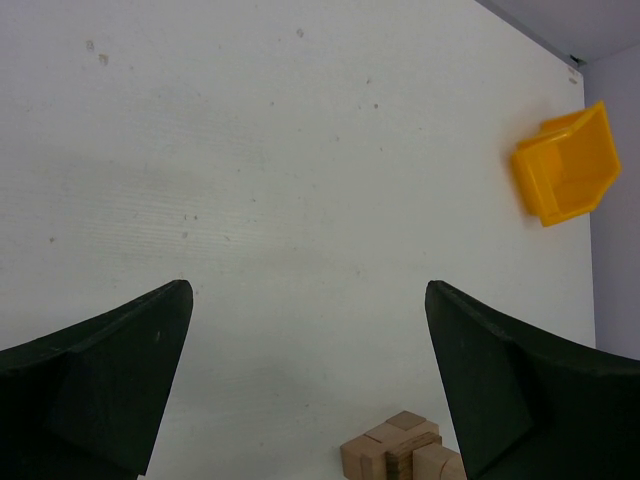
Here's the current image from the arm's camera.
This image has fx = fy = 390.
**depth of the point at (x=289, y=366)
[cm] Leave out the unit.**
34.1

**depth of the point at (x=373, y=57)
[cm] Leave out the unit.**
43.0

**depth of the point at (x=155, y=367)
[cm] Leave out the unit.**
11.8

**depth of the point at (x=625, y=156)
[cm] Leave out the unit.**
69.5

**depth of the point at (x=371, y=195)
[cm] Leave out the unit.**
41.3

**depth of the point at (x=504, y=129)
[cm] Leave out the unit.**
57.1

